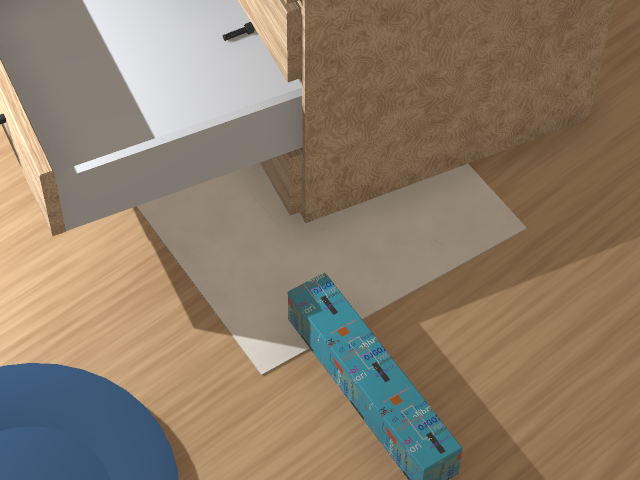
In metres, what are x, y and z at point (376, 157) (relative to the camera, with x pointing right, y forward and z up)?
(0.050, 1.433, 0.073)

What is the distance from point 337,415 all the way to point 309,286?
0.365 ft

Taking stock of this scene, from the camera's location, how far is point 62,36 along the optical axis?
57.63 inches

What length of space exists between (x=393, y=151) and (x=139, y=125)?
8.88 inches

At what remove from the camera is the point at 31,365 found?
1.35m

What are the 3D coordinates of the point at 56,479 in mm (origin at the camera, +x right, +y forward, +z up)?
(-213, 1306, -194)

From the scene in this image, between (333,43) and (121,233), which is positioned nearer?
(333,43)

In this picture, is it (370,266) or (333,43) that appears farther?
(370,266)

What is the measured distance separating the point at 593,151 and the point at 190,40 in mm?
390

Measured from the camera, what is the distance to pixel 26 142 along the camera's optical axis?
1.29 metres

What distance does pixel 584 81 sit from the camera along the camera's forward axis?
1.49 meters

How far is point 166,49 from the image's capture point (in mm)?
1455

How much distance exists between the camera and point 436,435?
1.28 m

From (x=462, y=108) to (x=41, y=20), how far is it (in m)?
0.39

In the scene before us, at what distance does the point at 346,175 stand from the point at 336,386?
0.637 ft

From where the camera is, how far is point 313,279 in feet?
4.50

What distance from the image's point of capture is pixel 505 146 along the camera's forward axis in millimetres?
1511

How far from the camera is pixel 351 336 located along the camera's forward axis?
52.69 inches

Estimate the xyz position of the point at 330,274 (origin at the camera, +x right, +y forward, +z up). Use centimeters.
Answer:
(0.9, 143.0, -3.1)

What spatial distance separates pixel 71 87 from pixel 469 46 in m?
0.35
